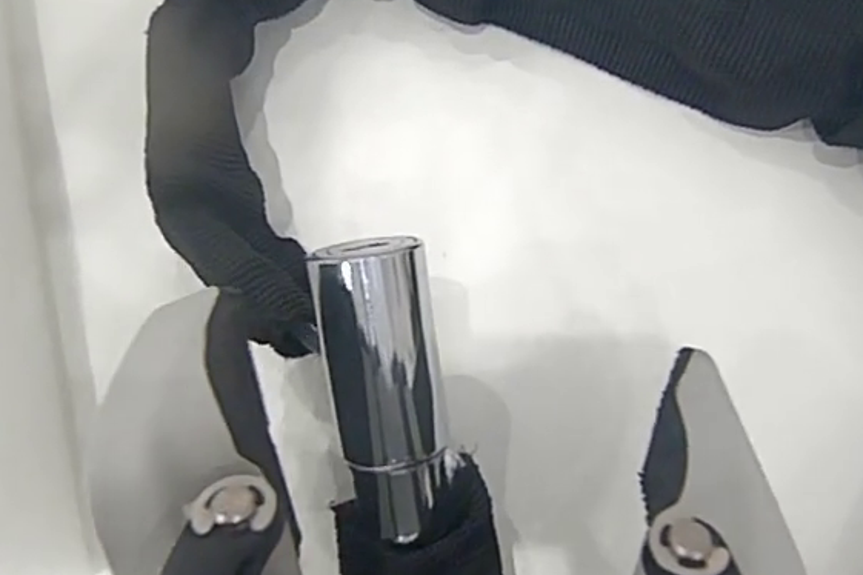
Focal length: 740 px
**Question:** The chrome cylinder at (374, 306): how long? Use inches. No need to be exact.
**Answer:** Maybe 2 inches.

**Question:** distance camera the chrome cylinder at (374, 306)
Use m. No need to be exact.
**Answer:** Roughly 0.12 meters from the viewpoint.

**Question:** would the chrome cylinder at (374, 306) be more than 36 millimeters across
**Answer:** No.

